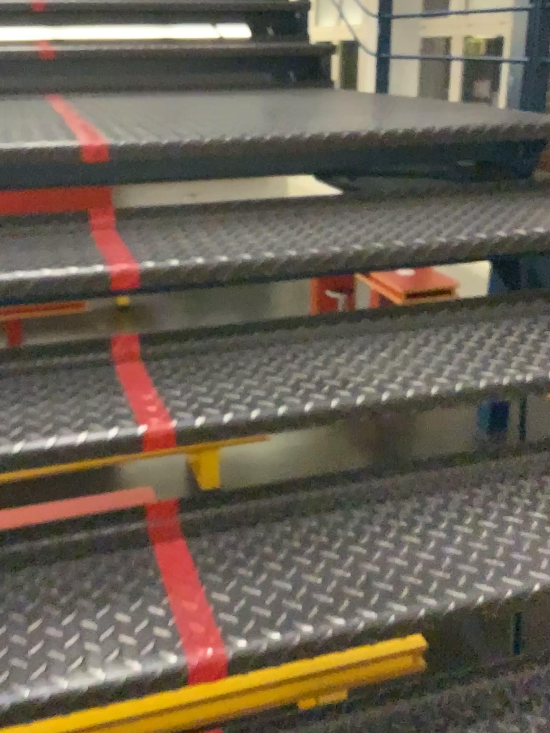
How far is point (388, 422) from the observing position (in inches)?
52.6

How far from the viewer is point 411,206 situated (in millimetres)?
1712

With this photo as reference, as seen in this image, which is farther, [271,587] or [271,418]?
[271,418]

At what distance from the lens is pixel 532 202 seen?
1773 mm

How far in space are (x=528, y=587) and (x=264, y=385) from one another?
19.8 inches

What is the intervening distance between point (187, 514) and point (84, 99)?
165cm

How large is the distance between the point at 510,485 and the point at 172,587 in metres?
0.61

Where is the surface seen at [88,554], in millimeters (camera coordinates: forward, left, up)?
(1161, 273, -275)

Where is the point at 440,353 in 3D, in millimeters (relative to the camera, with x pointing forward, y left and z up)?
(1439, -300, 25)

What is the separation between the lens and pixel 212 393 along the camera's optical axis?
129 cm

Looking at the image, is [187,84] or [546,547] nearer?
[546,547]

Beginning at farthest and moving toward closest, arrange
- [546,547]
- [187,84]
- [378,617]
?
1. [187,84]
2. [546,547]
3. [378,617]

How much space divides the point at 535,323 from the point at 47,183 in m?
1.02

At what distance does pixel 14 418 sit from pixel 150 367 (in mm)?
255

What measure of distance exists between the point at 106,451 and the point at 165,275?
14.8 inches

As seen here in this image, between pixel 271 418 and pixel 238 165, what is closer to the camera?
pixel 271 418

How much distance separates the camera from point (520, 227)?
1617mm

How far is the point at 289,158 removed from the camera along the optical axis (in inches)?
70.7

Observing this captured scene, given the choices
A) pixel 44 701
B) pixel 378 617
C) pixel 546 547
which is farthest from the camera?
pixel 546 547

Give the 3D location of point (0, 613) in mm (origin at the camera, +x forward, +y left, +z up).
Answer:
(1055, 365, -328)

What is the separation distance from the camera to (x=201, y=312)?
1.55 meters

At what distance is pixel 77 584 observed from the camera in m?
1.11

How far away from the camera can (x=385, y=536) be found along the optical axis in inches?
47.7
